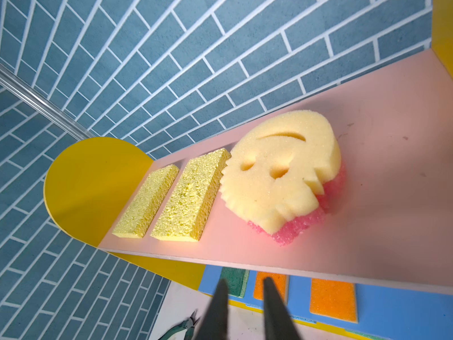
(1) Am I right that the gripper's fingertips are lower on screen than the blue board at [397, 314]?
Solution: no
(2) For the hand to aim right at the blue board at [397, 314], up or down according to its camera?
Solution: down
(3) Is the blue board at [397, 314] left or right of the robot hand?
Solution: right
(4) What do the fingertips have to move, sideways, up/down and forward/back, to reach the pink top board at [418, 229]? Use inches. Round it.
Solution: 4 inches right, then 1 inch up, then 1 inch forward
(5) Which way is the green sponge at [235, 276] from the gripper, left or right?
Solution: left
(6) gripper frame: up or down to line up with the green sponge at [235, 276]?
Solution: down
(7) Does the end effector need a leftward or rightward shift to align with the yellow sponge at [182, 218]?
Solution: left
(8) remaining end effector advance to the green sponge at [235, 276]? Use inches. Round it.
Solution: 9 inches
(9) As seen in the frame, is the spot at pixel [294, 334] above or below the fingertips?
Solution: below
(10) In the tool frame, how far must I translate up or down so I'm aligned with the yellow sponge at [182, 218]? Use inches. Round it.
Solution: 2 inches down
